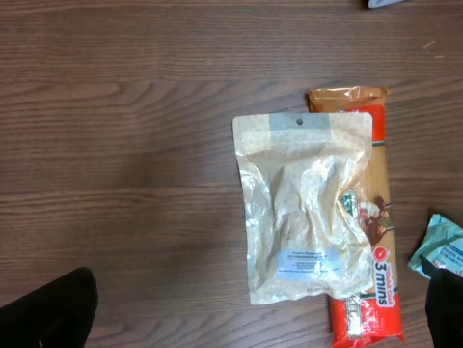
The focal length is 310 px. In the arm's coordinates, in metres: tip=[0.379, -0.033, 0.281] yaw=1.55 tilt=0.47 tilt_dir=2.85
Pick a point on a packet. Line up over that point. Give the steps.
Packet: at (451, 249)
Going straight down, the gripper lands at: (224, 200)
Offset right in the image ≈ 0.288 m
Offset up in the image ≈ -0.061 m
Image right, in the arm's axes = (cos(yaw), sin(yaw)) = (cos(1.55), sin(1.55)) = (0.021, 1.000)
Image up, in the arm's axes = (-sin(yaw), cos(yaw)) = (-1.000, 0.021)
Move = offset right * image right + offset up * image up = 0.288 * (0.021, 1.000) + (-0.061) * (-1.000, 0.021) = (0.067, 0.287) m
Target = tip + move = (0.379, -0.033) + (0.067, 0.287) = (0.446, 0.254) m
Length of the move = sqrt(0.067^2 + 0.287^2) = 0.295 m
Lined up already (within 0.02 m)? 0.295 >= 0.02, so no
